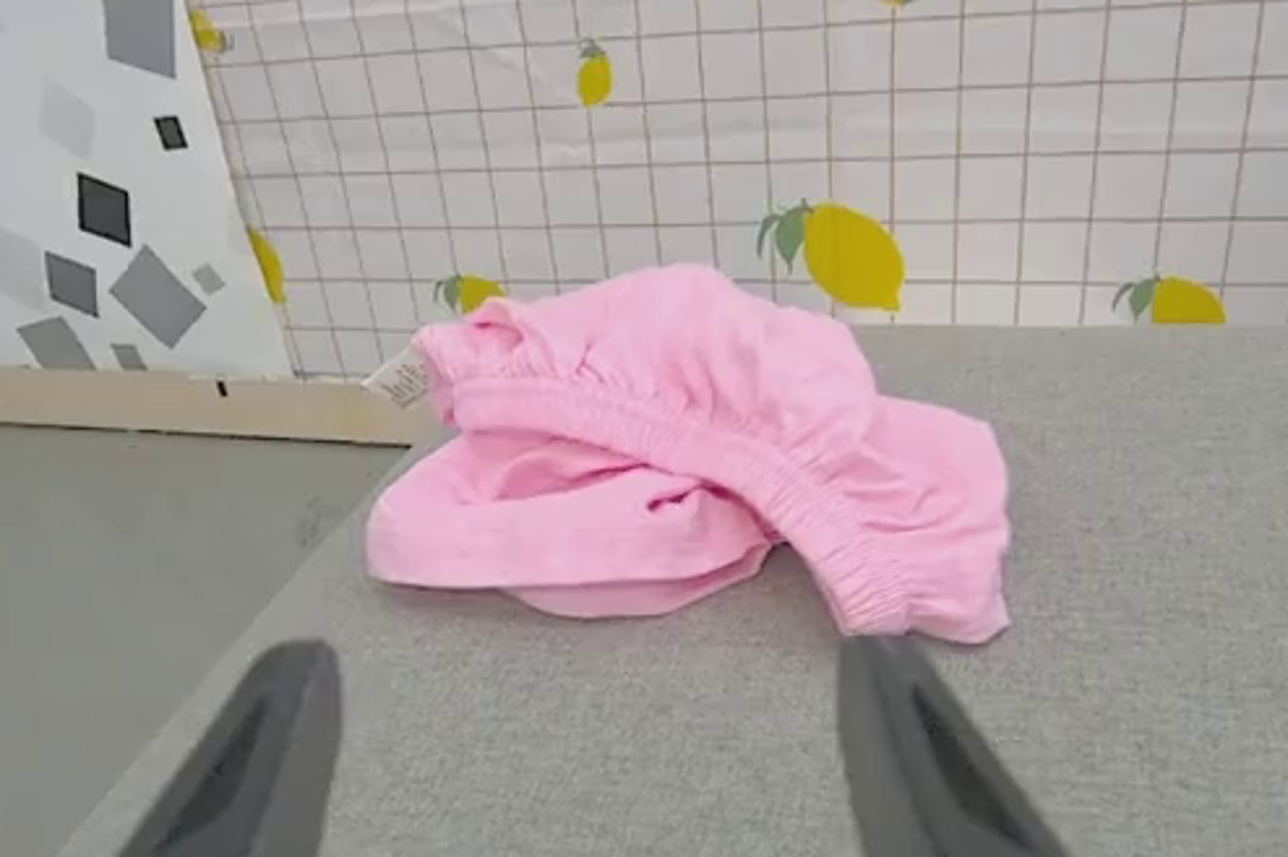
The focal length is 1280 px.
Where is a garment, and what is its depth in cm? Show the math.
Pixel: (697, 457)
Opposite edges: (449, 429), (1005, 466)
Size in pixels = sqrt((1005 - 449)^2 + (466 - 429)^2) = 557 px
Actual size: about 18.6 cm
Distance = focal length * actual size / size in pixels = 1280 * 18.6 / 557 = 42.7 cm
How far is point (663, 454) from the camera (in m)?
0.415
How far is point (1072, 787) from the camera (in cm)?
31.3
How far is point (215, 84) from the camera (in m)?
1.174
